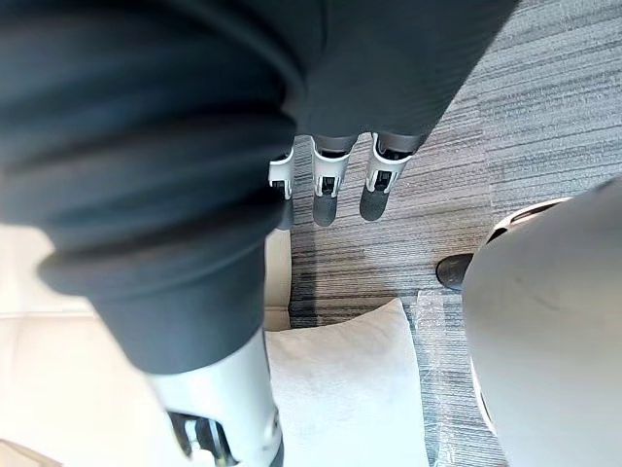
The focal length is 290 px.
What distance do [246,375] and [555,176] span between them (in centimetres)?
60.4

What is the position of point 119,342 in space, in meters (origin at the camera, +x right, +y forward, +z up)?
(-0.038, 0.061, -0.020)

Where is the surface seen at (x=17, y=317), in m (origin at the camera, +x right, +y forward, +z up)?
(-0.433, 0.435, -0.108)

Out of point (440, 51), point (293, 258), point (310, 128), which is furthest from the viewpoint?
point (293, 258)

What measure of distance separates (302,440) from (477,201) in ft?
1.53

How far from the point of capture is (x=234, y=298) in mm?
61

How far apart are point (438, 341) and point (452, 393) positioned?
0.09 meters

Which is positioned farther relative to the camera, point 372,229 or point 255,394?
point 372,229

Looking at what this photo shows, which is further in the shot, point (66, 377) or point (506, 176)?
point (506, 176)

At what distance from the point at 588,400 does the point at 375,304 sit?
0.50 metres

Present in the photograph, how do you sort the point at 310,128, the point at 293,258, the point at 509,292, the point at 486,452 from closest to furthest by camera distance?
the point at 310,128 → the point at 509,292 → the point at 486,452 → the point at 293,258

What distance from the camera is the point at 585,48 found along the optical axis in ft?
1.56

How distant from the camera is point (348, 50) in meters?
0.06

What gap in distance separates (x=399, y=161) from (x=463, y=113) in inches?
20.45

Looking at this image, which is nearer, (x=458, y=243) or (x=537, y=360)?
(x=537, y=360)

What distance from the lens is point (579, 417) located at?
8.7cm

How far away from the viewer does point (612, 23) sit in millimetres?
459

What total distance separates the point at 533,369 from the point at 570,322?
21mm

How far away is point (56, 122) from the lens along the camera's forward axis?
1.56 inches

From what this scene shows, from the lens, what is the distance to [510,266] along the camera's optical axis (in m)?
0.12

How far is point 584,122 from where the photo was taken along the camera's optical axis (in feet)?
1.53

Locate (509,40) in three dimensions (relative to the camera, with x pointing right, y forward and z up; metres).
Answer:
(0.366, 0.524, 0.367)

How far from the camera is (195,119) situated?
4.5cm
